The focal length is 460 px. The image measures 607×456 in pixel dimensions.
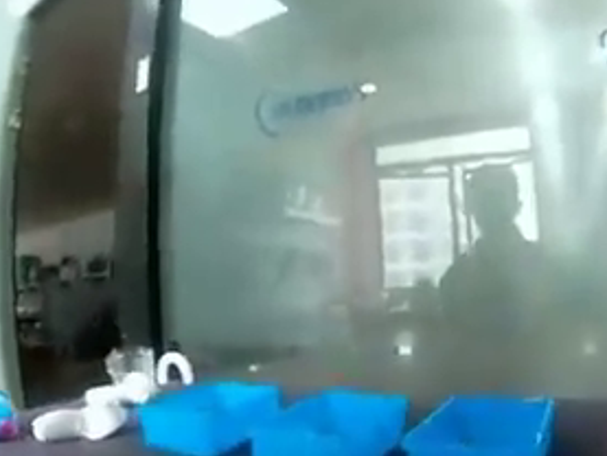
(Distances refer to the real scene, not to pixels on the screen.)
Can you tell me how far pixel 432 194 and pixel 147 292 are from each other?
63.9 cm

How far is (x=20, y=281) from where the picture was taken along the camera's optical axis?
154.8 centimetres

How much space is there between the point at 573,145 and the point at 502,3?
274 mm

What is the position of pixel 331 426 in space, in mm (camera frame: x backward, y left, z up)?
(-532, -35, -242)

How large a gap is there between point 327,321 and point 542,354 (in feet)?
1.21

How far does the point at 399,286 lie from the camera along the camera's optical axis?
2.423ft

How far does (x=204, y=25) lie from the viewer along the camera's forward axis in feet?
3.38

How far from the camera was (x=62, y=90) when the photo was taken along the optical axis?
1.45 metres

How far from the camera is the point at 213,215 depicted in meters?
0.96

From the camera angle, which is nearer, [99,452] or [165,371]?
[99,452]

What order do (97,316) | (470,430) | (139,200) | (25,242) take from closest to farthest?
(470,430)
(139,200)
(97,316)
(25,242)

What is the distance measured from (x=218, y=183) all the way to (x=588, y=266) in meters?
0.71

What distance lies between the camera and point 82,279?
134.2 cm

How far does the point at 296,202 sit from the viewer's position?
33.66 inches

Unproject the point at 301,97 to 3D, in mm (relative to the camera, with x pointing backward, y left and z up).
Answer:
(-867, 5, 250)

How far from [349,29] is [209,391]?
67.6 cm

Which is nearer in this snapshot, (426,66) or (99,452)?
(99,452)

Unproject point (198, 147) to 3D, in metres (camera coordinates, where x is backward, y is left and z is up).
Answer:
(-1.000, 0.230, 0.180)

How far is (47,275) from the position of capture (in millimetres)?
1454

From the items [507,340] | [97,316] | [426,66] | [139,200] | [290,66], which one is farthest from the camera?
[97,316]

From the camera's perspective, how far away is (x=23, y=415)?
616 millimetres

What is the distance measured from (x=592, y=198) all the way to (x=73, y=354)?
150.1 cm

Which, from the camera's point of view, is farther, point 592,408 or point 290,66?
point 290,66
